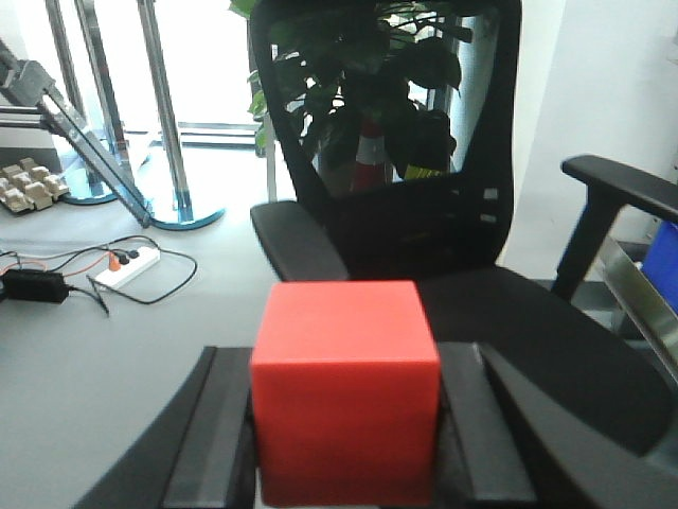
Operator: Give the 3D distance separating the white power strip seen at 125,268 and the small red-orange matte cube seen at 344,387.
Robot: I get 182.4 cm.
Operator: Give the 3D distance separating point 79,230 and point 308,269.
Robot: I get 163.6 cm.
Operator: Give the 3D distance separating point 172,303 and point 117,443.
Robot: I get 50.3 cm.
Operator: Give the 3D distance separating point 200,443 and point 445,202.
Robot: I get 113.3 cm.
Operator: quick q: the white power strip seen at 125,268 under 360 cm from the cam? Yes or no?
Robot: Yes.
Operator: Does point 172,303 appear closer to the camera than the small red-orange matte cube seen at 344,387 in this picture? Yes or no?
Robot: No.
